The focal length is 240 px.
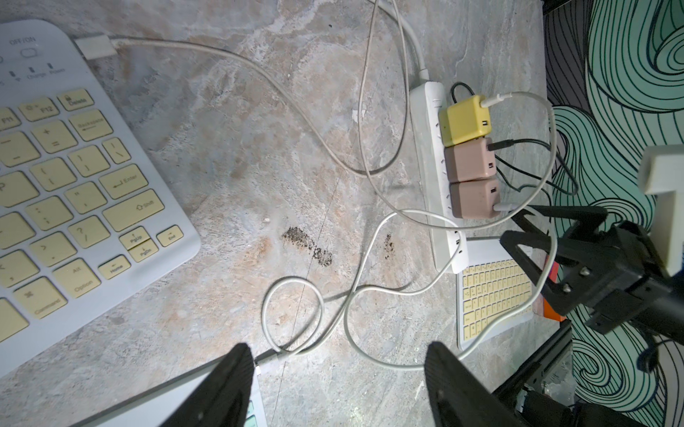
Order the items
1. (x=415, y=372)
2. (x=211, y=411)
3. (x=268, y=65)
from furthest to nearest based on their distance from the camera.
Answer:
1. (x=415, y=372)
2. (x=268, y=65)
3. (x=211, y=411)

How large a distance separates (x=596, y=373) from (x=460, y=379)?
82.3cm

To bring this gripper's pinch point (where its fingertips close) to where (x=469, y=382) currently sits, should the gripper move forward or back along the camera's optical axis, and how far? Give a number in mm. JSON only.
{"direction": "back", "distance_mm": 24}

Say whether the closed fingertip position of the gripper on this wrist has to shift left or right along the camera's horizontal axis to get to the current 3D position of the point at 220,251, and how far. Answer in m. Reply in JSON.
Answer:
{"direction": "left", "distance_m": 0.092}

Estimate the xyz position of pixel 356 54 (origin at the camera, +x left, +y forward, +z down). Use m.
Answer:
(-0.021, 0.263, -0.167)

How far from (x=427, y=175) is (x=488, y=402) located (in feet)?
0.87

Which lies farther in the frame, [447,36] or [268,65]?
[447,36]

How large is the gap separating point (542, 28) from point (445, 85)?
16.47 inches

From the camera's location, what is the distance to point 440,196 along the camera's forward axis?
0.29m

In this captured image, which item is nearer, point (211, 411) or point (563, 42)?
point (211, 411)

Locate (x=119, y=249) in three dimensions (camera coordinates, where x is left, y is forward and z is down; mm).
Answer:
(143, 157, 19)

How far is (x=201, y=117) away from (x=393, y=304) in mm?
255

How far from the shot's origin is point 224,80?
0.642ft

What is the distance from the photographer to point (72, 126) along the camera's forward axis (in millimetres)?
146

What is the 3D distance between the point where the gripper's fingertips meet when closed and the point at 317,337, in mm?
145

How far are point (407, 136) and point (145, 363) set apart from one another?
1.056 ft

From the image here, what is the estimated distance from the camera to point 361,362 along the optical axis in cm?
25.3

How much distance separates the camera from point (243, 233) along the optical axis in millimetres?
199

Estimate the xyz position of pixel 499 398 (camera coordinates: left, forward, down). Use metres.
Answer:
(-0.266, 0.392, 0.278)

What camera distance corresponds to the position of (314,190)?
0.23m

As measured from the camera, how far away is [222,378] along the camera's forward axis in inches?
2.91

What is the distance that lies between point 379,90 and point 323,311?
0.24 meters

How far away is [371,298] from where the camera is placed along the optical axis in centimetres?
26.2

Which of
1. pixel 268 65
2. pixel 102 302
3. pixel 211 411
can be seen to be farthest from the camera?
pixel 268 65

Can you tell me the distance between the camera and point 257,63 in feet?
0.69

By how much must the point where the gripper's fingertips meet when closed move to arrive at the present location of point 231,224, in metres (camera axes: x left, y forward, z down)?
(0.086, 0.099, -0.045)

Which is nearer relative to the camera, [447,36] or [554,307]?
[554,307]
